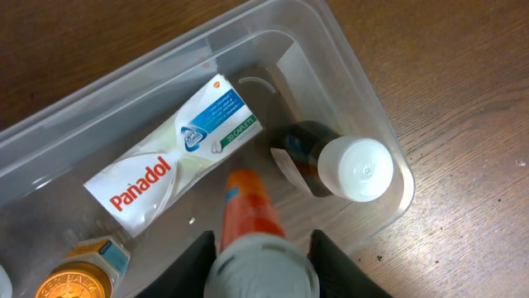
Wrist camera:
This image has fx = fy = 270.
[request] how far forward must the claw go to be level with the container at pixel (263,46)
In metres, please. Just the number.
[reply] 0.127
